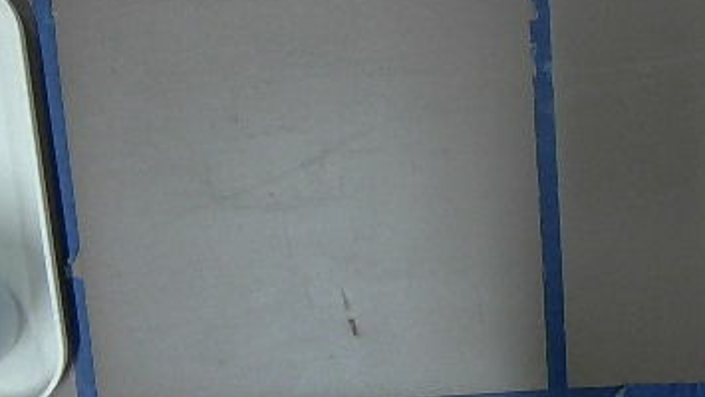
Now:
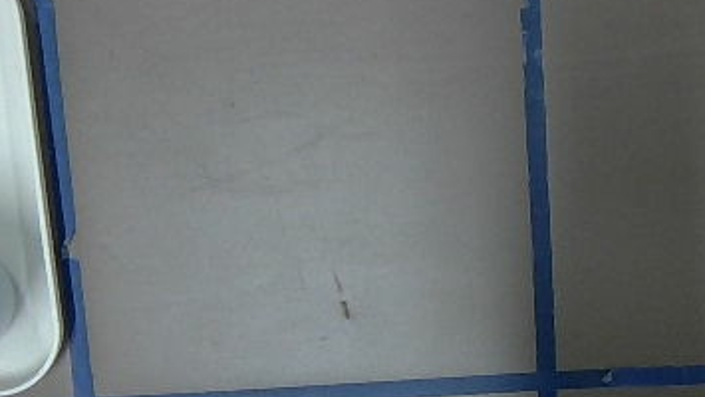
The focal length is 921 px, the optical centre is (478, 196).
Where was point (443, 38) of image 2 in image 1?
[451, 51]
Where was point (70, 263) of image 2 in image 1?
[74, 281]
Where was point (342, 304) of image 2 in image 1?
[350, 322]
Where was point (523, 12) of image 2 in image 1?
[532, 24]
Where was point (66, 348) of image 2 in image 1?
[71, 368]
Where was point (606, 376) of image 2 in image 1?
[619, 392]
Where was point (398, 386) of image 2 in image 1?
out of view
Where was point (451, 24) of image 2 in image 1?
[459, 37]
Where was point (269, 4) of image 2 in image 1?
[272, 19]
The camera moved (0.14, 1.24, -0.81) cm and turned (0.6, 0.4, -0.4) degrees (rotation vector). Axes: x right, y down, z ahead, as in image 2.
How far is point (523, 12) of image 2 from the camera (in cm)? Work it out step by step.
Match in image 1: (532, 24)
Lens distortion: small
Without the rotation = (532, 24) rotated by (-0.6, -0.4, 0.4) degrees = (527, 34)
Shift in y = 34 - 12 = 22 px
Pixels from centre = 34 - 196 = -162 px
Depth = (focal length * move down - pixels from centre * move ahead) / shift = (921 * 1.24 - (-162) * (-0.81)) / 22 = (1142.04 - 131.22) / 22 = 1010.82 / 22 = 45.9 cm
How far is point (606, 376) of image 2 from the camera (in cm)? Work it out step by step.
Match in image 1: (619, 392)
Lens distortion: small
Without the rotation = (619, 392) rotated by (-0.6, -0.4, 0.4) degrees = (611, 403)
Shift in y = 403 - 376 = 27 px
Pixels from centre = 403 - 196 = 207 px
Depth = (focal length * move down - pixels from centre * move ahead) / shift = (921 * 1.24 - 207 * (-0.81)) / 27 = (1142.04 - (-167.67)) / 27 = 1309.71 / 27 = 48.5 cm
